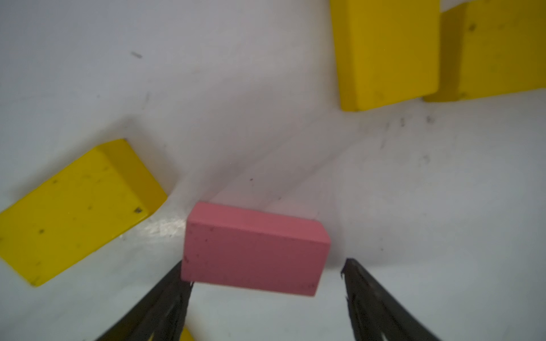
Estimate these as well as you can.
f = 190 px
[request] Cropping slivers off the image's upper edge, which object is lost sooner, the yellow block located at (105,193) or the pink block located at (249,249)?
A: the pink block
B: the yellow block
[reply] B
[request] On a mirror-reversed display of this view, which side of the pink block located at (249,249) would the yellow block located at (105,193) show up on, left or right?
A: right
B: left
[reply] A
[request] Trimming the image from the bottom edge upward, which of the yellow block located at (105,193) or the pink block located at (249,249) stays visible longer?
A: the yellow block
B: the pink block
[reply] A
